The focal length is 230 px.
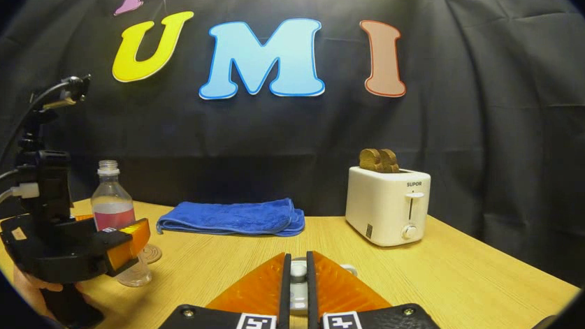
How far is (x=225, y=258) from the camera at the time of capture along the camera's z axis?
366 mm

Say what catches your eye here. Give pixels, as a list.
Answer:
- water bottle [113,209]

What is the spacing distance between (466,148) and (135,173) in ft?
3.55

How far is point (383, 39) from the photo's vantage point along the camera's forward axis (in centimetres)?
59.3

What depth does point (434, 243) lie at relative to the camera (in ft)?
1.27

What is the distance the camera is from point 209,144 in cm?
59.5

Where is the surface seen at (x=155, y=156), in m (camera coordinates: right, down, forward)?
(-0.422, -0.024, 0.596)

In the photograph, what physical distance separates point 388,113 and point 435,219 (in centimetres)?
38.6

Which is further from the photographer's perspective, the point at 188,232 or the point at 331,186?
the point at 331,186

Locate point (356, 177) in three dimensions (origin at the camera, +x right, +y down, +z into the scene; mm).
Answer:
(151, 36, 509)

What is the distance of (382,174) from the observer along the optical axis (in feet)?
1.34

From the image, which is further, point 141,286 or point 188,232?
point 188,232

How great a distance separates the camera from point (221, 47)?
560 mm

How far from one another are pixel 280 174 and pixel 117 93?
25.37 inches

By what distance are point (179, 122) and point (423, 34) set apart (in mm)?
916

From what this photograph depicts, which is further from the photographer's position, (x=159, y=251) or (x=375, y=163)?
(x=375, y=163)

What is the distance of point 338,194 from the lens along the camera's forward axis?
62.4 centimetres

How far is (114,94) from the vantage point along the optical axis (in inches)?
21.52
